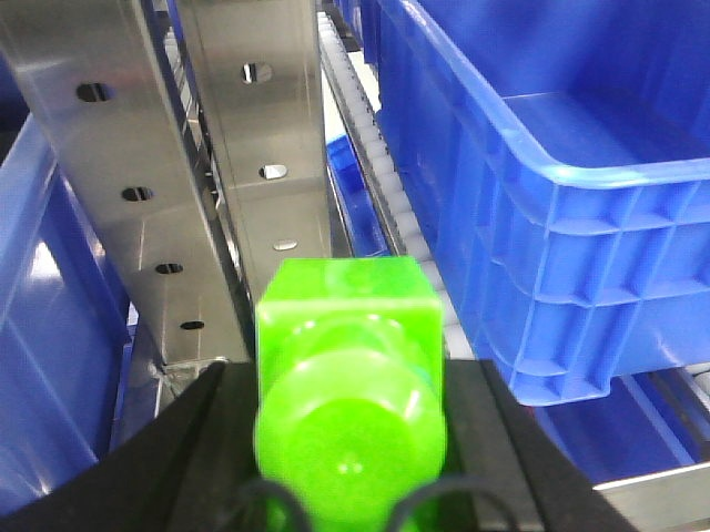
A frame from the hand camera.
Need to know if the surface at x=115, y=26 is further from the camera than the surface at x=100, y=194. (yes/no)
No.
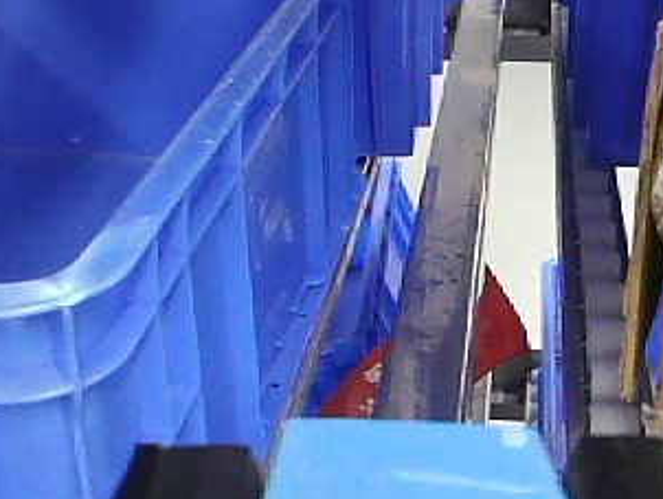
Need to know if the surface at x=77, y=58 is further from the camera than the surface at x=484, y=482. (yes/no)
Yes.
